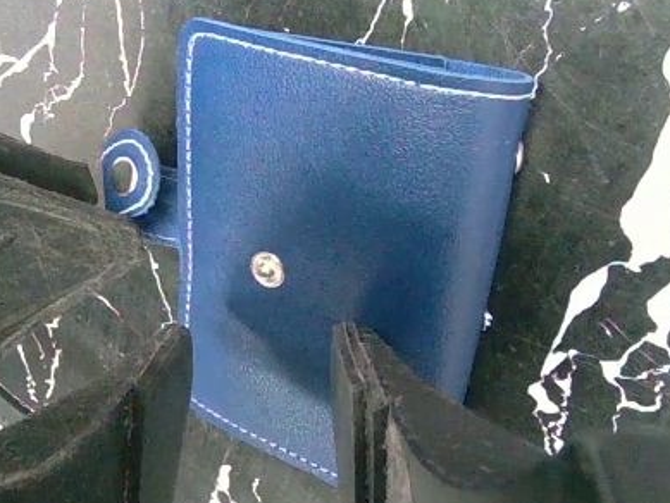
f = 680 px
> As seen in the photo, which lies farther from the camera: the point at (35, 405) or the point at (584, 233)?
A. the point at (35, 405)
B. the point at (584, 233)
A
> How far back is the point at (347, 316) relative to the point at (486, 453), as seen by the camera?
A. 0.071 m
B. 0.154 m
A
> Judging by depth only, is the point at (303, 496) nearer to the viewer than the point at (130, 0)?
A. No
B. Yes
A
> How far back from the lens is the point at (173, 138)?
A. 0.181 m
B. 0.091 m
A
